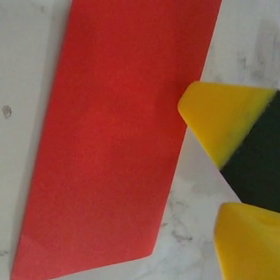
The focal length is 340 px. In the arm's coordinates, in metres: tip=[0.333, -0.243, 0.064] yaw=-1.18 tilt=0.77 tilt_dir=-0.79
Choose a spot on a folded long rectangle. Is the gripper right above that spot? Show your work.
Folded long rectangle: pixel (130, 79)
Going straight down, the gripper lands at: (4, 163)
Gap right in the picture ≈ 0.069 m
Gap up in the picture ≈ 0.027 m
Picture right, in the arm's axes = (cos(yaw), sin(yaw)) = (cos(-1.18), sin(-1.18)) = (0.381, -0.925)
Picture up, in the arm's axes = (-sin(yaw), cos(yaw)) = (0.925, 0.381)
Move = gap right * picture right + gap up * picture up = 0.069 * (0.381, -0.925) + 0.027 * (0.925, 0.381) = (0.051, -0.054) m
Target = tip + move = (0.333, -0.243) + (0.051, -0.054) = (0.384, -0.297) m
Distance to move = sqrt(0.051^2 + (-0.054)^2) = 0.074 m
Lined up (within 0.02 m)? 0.074 >= 0.02, so no
